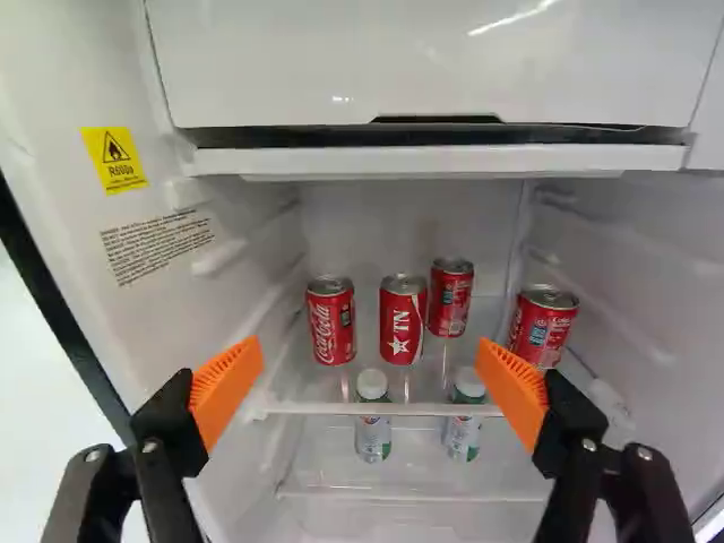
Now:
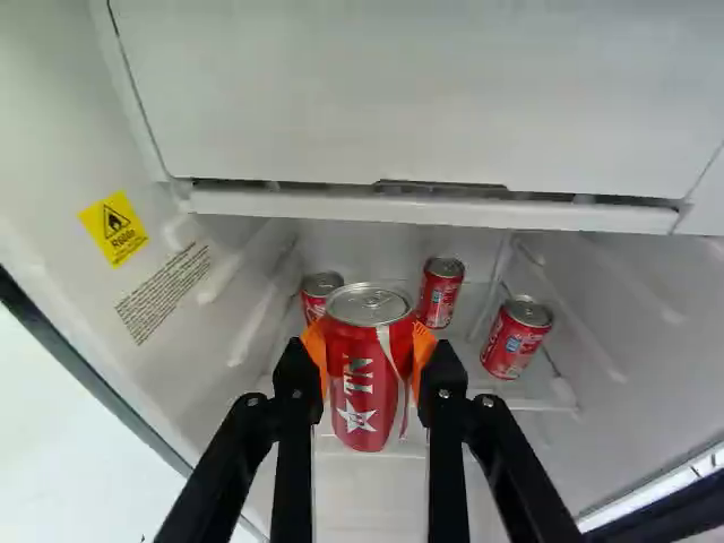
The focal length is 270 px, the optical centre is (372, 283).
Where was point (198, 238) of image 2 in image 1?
[199, 205]
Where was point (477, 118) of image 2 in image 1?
[465, 45]
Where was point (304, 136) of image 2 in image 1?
[301, 75]
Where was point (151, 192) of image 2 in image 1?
[156, 143]
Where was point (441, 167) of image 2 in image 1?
[435, 101]
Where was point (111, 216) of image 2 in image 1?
[112, 144]
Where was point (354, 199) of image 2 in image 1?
[352, 146]
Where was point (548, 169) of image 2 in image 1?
[541, 97]
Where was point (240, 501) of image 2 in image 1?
on the gripper
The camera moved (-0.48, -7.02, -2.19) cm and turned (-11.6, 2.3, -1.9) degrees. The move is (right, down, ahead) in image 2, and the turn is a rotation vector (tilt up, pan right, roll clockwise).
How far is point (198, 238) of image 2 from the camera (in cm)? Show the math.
In image 1: (199, 205)
Lens distortion: small
With the camera's turn undone = (199, 205) rotated by (11.6, -2.3, 1.9) degrees = (171, 131)
Shift in y = 131 - 238 = -107 px
Pixels from centre = 131 - 283 = -152 px
Depth = (focal length · move down - pixels from centre · move ahead) / shift = (270 · (-7.02) - (-152) · (-2.19)) / (-107) = (-1895.4 - 332.88) / (-107) = -2228.28 / (-107) = 20.8 cm
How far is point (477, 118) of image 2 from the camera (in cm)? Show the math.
In image 1: (465, 45)
Lens distortion: small
With the camera's turn undone = (465, 45) rotated by (11.6, -2.3, 1.9) degrees = (484, -66)
Shift in y = -66 - 118 = -184 px
Pixels from centre = -66 - 283 = -349 px
Depth = (focal length · move down - pixels from centre · move ahead) / shift = (270 · (-7.02) - (-349) · (-2.19)) / (-184) = (-1895.4 - 764.31) / (-184) = -2659.71 / (-184) = 14.5 cm
